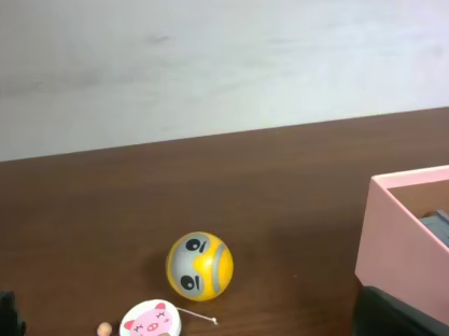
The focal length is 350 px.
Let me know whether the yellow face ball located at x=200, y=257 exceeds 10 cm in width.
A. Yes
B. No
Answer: B
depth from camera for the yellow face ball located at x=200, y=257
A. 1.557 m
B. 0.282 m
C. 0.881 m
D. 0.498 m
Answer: B
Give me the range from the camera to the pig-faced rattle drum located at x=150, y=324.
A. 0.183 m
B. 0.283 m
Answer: B
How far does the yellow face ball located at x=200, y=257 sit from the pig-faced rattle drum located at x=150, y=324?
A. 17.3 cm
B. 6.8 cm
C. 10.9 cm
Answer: B
